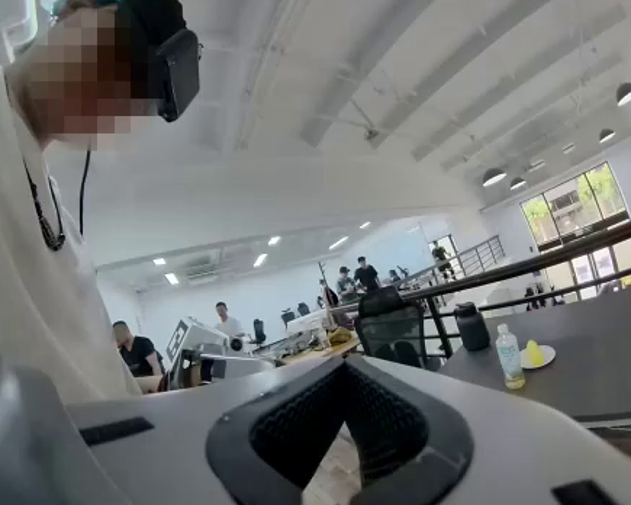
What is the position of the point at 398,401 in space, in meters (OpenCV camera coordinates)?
(0.030, 0.057, 0.070)

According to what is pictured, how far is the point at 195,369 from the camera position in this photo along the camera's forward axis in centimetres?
24.4

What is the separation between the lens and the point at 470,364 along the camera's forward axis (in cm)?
52.2

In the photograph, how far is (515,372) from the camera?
36.3cm

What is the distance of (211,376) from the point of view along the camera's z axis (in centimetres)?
22.9

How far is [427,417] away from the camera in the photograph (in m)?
0.056

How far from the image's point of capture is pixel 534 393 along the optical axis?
29.1cm

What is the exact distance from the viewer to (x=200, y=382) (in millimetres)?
234

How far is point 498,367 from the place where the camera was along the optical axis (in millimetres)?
437

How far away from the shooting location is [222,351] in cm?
28.8
